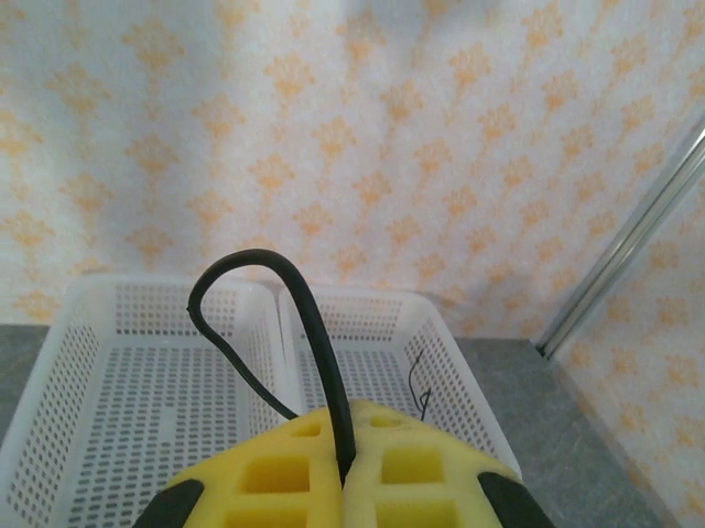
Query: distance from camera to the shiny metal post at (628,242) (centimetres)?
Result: 75.4 cm
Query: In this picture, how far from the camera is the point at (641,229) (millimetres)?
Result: 735 mm
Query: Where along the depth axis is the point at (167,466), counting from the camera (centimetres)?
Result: 50.1 cm
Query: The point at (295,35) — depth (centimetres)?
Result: 46.8 cm
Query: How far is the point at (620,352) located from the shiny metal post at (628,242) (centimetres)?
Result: 19.9 cm
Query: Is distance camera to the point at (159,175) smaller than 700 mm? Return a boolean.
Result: true
